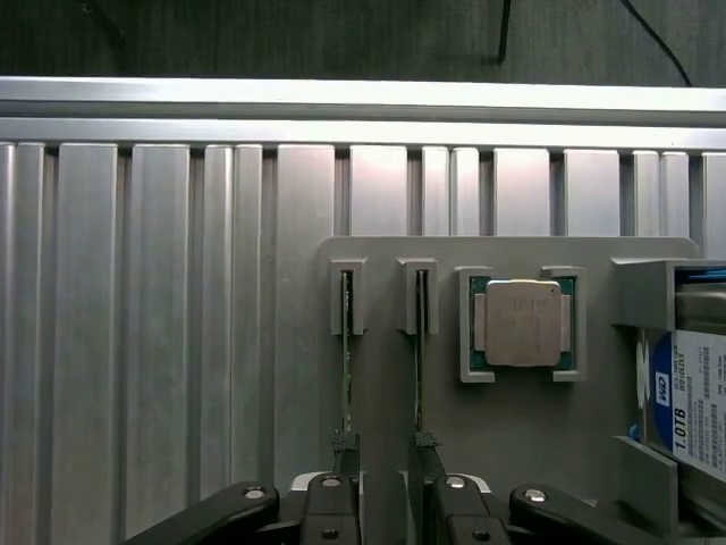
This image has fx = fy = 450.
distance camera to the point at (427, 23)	1124 millimeters.
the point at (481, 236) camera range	240 millimeters.
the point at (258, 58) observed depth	1100 millimeters.
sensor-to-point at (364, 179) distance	245 millimeters.
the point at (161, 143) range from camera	245 millimeters.
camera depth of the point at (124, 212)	244 millimeters.
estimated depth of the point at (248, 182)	244 millimeters.
